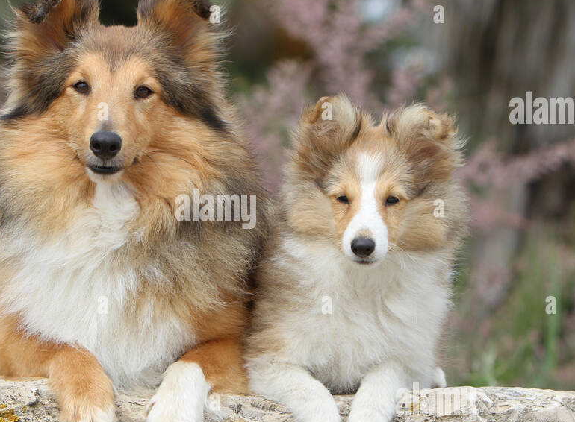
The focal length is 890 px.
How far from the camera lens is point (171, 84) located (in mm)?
4201

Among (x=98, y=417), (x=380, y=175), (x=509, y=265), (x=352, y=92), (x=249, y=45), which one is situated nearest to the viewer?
(x=98, y=417)

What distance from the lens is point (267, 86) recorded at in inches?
455

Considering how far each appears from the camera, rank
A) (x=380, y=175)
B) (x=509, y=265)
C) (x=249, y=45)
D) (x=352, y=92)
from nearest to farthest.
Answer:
1. (x=380, y=175)
2. (x=352, y=92)
3. (x=509, y=265)
4. (x=249, y=45)

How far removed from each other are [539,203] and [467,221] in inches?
256

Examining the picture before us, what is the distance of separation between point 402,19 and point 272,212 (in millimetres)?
2508

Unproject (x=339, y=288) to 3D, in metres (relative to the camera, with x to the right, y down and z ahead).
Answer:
(0.23, 0.35, 4.00)

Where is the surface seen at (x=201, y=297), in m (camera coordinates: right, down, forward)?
(-0.39, 0.39, 4.02)

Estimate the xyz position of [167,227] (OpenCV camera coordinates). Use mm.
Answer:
(-550, 77, 4074)

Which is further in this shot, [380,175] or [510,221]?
[510,221]

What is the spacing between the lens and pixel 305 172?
4150 millimetres

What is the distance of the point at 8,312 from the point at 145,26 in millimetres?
1527

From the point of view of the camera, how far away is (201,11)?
4359mm

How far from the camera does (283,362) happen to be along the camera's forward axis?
3.93 m

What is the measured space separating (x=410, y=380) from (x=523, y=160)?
10.5ft

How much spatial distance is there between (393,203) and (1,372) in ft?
6.32

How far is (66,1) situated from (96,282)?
1.35 m

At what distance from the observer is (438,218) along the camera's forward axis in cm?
409

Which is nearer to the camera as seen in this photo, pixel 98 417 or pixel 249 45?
pixel 98 417

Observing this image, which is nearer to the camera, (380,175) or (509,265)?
(380,175)

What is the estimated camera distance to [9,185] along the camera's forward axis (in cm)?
407

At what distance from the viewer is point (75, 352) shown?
148 inches

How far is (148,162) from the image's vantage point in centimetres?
405
